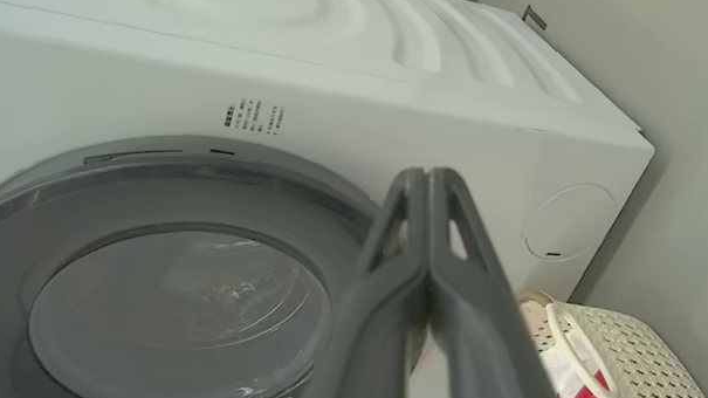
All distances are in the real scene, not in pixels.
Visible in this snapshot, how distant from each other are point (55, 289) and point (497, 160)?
442 millimetres

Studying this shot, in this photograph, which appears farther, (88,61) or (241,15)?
(241,15)

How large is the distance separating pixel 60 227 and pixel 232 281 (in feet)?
0.602

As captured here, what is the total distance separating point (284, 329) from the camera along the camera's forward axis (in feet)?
2.267

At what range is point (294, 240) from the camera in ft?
1.836

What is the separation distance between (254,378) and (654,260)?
19.50 inches

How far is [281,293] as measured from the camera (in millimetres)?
649

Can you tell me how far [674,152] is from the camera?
1.966 feet

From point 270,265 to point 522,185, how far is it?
0.273m

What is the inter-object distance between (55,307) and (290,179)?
0.912ft

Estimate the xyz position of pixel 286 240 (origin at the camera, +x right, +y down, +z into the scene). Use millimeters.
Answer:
(-65, 40, 563)

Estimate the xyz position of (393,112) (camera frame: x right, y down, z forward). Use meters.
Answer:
(0.036, -0.078, 0.518)

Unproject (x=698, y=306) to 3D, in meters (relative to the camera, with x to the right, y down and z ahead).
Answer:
(0.343, 0.108, 0.545)

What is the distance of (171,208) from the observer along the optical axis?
1.697ft

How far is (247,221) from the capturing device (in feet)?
1.753

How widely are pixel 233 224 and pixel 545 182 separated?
1.016ft

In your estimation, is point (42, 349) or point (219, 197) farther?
point (42, 349)

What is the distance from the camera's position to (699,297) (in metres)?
0.546

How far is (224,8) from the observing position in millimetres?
593

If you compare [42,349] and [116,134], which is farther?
[42,349]

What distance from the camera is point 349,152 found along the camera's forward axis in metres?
0.533
